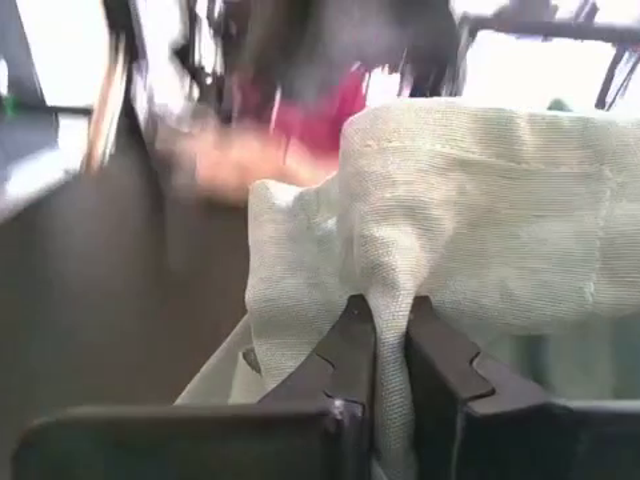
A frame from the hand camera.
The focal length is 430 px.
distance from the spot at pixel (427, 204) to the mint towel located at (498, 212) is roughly 18 mm
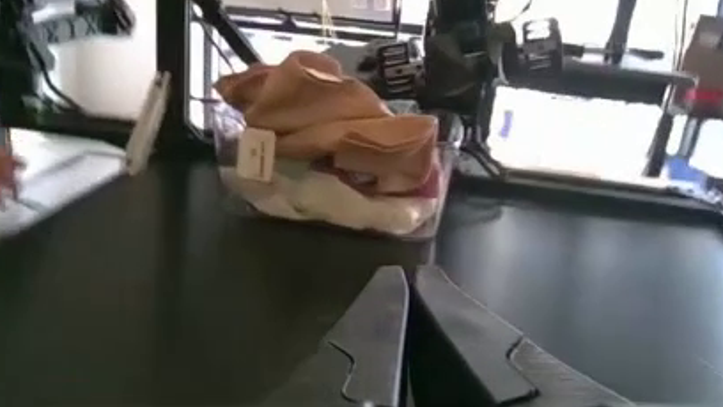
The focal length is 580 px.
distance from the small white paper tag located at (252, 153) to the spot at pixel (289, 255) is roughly 107 mm
